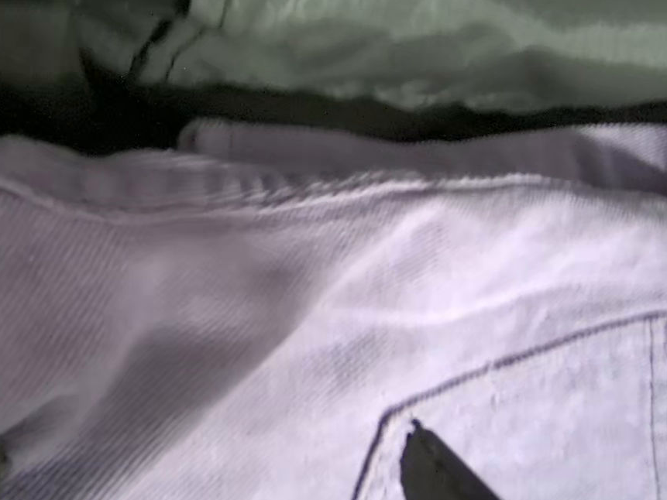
<question>How far away does the point at (554,11) sit from the point where this was shot? [centimeters] Tell me briefly.</question>
<answer>13.7cm, roughly.</answer>
<question>what is distance of the point at (148,441) to the camera
[centimeters] Tell me briefly.</question>
<answer>10.2cm, roughly.</answer>
<question>Less than 10cm between the lens and the point at (269,84)? Yes or no?</question>
<answer>no</answer>
<question>Is the point at (469,375) nearer the camera than the point at (173,278), or is it the reverse? Tell me briefly.</question>
<answer>The point at (173,278) is closer.</answer>
<question>Guess how far the point at (468,425) is from the lens. [centimeters] Tell me briefly.</question>
<answer>Estimated at 17.2cm.</answer>
